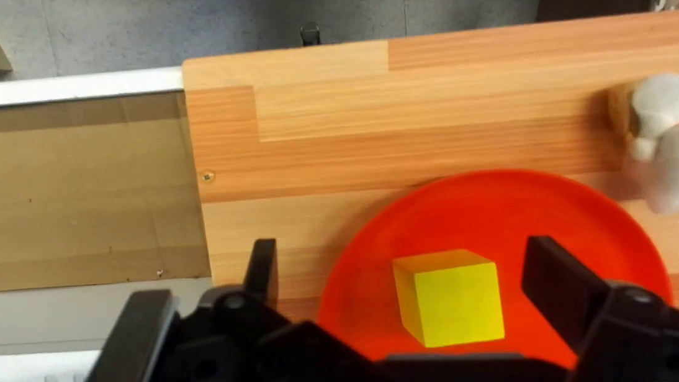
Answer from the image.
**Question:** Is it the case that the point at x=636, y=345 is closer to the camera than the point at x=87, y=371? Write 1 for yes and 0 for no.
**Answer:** 1

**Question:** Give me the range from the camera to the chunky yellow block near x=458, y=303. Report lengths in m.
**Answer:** 0.218 metres

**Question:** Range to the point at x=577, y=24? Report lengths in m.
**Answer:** 0.232 metres

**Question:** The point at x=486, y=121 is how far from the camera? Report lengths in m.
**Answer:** 0.242 metres

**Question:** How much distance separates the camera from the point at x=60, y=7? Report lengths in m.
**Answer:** 0.826 metres

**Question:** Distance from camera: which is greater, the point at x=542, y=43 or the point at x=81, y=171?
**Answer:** the point at x=81, y=171

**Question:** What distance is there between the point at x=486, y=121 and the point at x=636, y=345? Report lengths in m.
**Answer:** 0.163 metres

